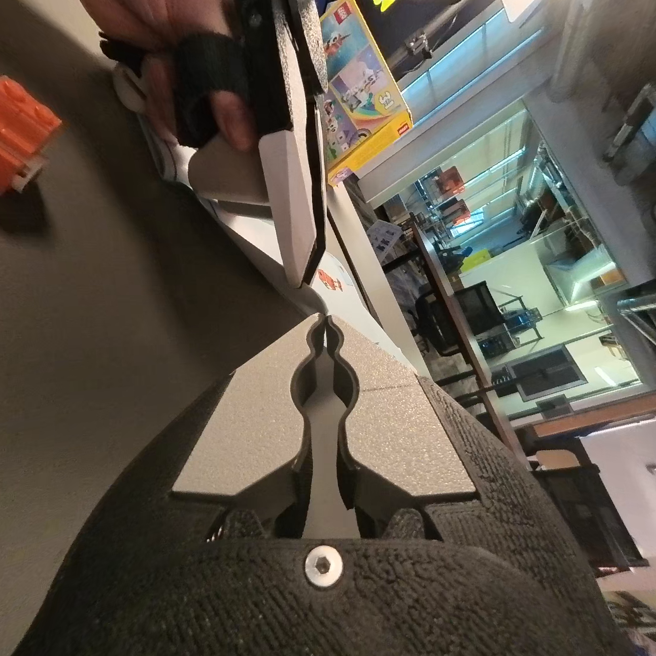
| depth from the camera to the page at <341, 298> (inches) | 11.4 |
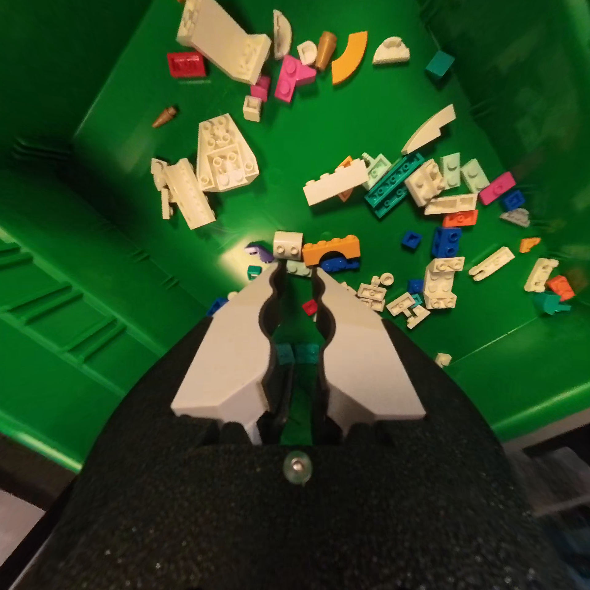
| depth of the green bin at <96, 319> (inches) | 4.4 |
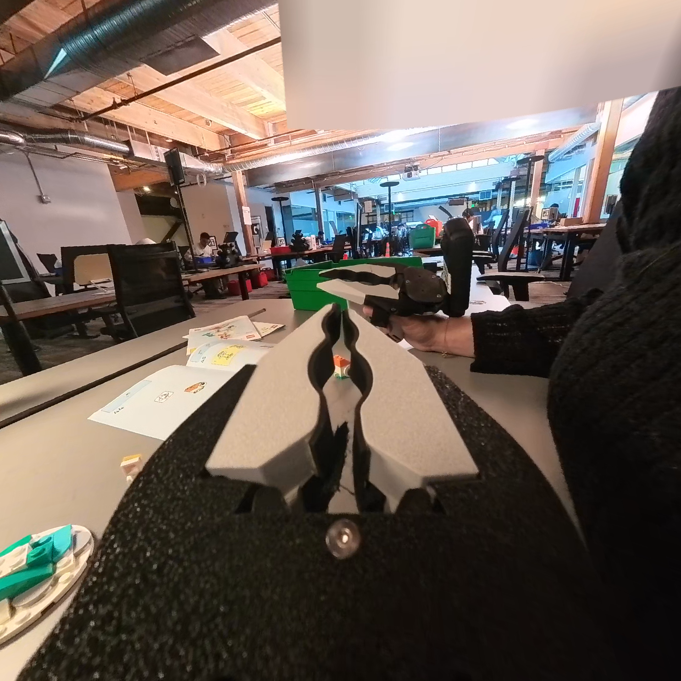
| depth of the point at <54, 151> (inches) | 191.8 |
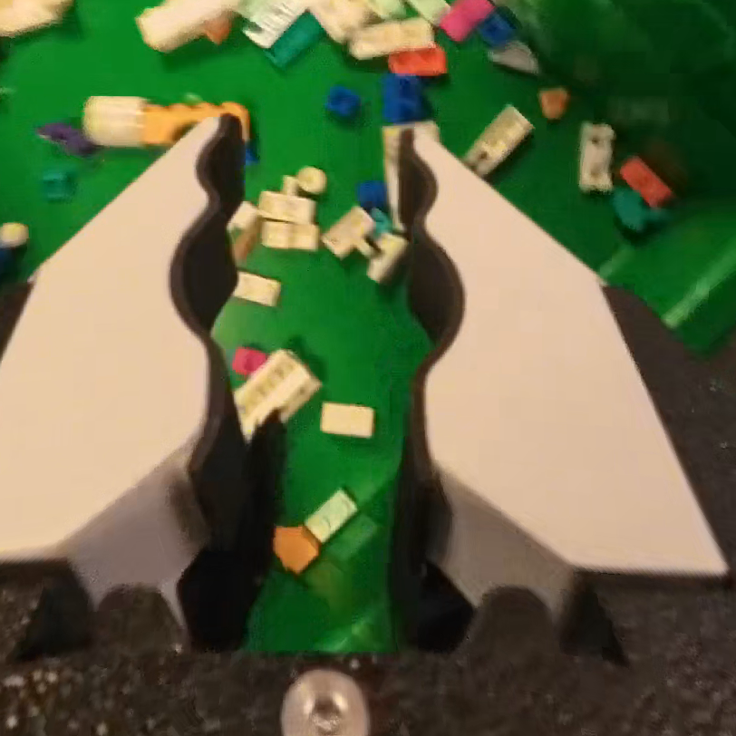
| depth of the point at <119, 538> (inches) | 2.7 |
